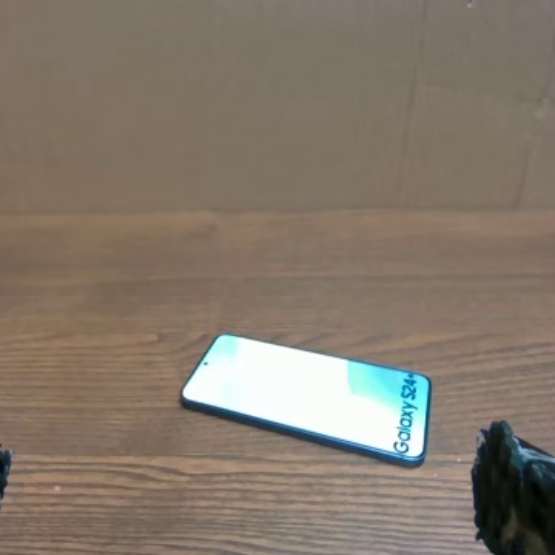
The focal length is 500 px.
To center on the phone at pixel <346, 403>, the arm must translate right.
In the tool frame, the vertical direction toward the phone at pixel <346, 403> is down.
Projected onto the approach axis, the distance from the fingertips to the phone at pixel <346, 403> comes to 18.3 cm.
